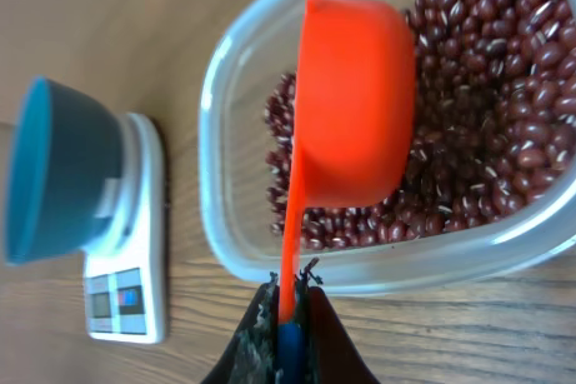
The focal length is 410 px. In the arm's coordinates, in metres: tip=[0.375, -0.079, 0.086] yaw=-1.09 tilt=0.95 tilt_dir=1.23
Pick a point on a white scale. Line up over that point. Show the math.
White scale: at (125, 267)
Where the gripper would land: (470, 281)
Offset right in the picture ~ -0.304 m
Offset up in the picture ~ -0.006 m (measured in the arm's xy plane; from this camera angle, the point appears above the landing spot)
Picture right, in the arm's axes = (cos(yaw), sin(yaw)) = (cos(-1.09), sin(-1.09)) = (0.462, -0.887)
Picture up, in the arm's axes = (-sin(yaw), cos(yaw)) = (0.887, 0.462)
Move = offset right * picture right + offset up * picture up = -0.304 * (0.462, -0.887) + (-0.006) * (0.887, 0.462) = (-0.146, 0.267) m
Target = tip + move = (0.375, -0.079) + (-0.146, 0.267) = (0.229, 0.188) m
Length of the move = sqrt((-0.146)**2 + 0.267**2) = 0.304 m
Already lined up (within 0.02 m)? 0.304 >= 0.02, so no
